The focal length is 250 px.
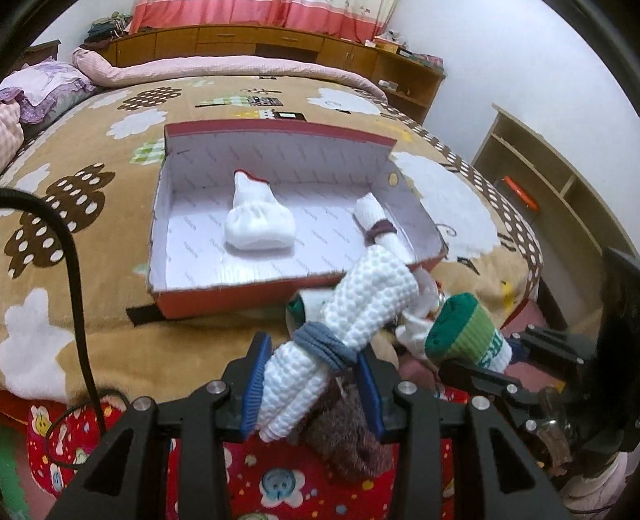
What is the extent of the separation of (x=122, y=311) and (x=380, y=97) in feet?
4.722

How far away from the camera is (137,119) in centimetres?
42.9

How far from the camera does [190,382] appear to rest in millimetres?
153

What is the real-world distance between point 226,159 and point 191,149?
0.138ft

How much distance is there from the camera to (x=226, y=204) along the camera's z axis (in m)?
0.261

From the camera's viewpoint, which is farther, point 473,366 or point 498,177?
point 498,177

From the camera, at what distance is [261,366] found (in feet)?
0.307

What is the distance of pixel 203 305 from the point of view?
17.2 cm

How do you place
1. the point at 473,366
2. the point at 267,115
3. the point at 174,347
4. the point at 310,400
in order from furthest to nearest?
1. the point at 267,115
2. the point at 174,347
3. the point at 473,366
4. the point at 310,400

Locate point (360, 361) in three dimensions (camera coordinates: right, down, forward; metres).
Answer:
(0.017, 0.040, 0.094)

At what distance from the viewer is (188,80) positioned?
2.332ft

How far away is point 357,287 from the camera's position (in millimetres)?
101

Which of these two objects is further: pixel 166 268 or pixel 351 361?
pixel 166 268

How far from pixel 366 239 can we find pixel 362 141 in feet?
0.398

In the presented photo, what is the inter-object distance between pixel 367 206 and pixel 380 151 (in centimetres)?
8.4

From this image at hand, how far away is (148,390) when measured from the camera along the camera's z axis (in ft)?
0.449

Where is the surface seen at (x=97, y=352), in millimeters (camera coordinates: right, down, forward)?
(-183, 73, 137)

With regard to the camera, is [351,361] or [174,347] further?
[174,347]

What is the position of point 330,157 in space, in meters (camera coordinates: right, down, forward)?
(0.014, -0.127, 0.296)

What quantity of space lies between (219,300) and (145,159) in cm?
32.4

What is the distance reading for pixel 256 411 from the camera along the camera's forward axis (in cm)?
8.0

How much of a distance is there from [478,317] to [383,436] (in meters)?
0.102

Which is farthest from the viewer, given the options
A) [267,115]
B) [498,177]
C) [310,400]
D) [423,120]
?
[423,120]
